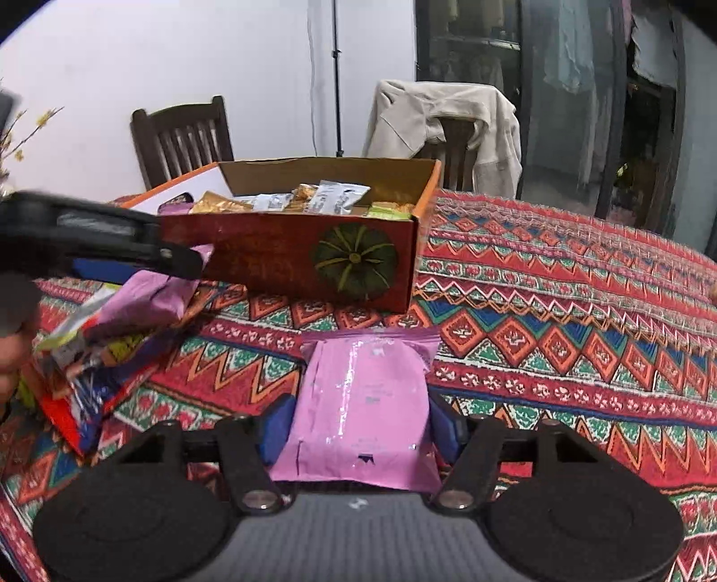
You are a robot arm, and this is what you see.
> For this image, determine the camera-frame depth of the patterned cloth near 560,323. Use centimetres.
It's 22.2 cm away.
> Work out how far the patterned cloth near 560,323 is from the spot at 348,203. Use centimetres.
approx 24.3 cm
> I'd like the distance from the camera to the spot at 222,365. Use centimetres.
The spot at 222,365 sits about 19.5 cm away.
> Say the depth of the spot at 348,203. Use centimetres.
Somewhere near 34.4 cm.
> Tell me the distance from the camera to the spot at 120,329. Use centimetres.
The depth is 16.7 cm.
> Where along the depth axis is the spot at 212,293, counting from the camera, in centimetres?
Close to 22.0 cm.
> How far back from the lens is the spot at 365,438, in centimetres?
Estimated at 11.5 cm.
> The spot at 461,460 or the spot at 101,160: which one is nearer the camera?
The spot at 461,460, I think.
